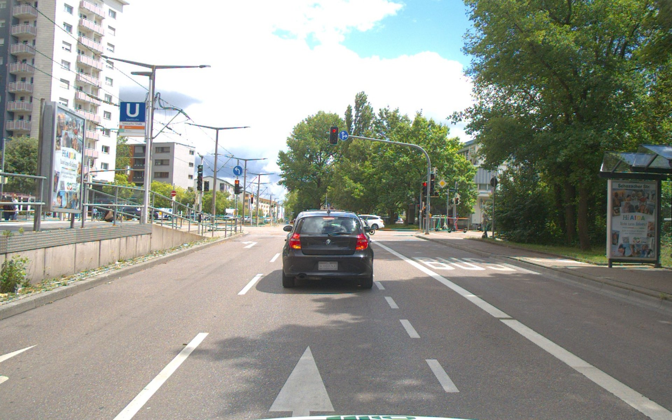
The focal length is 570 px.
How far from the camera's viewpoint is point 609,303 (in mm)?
9284

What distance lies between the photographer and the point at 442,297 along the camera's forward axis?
31.7ft

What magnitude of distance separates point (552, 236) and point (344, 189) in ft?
161

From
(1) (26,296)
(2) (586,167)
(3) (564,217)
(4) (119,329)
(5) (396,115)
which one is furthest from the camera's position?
(5) (396,115)

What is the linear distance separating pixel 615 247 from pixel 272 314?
10.7 m

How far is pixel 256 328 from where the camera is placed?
7.03m

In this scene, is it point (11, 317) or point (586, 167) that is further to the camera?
point (586, 167)

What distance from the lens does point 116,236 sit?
12816 millimetres

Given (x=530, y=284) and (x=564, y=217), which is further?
(x=564, y=217)

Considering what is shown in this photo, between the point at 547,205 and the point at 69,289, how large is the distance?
2256 centimetres

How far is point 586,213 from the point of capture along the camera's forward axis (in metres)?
24.9

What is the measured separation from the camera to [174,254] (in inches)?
641

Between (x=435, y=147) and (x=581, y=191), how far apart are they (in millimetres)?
40673

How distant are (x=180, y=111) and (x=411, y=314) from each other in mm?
29260

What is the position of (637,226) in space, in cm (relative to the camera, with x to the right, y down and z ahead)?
(781, 52, 1491)

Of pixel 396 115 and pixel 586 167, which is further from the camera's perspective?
pixel 396 115

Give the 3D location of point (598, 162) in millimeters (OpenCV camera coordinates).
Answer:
(9756, -1575, 21443)

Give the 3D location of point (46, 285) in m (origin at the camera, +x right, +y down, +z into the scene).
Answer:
(-4.85, 1.24, 9.28)

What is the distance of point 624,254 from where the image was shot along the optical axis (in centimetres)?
1486

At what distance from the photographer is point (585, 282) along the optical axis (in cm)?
1214

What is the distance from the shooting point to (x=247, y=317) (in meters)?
7.75

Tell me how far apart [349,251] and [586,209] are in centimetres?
1829

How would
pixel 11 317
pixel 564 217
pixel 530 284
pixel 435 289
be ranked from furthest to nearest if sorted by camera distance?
pixel 564 217 > pixel 530 284 > pixel 435 289 > pixel 11 317
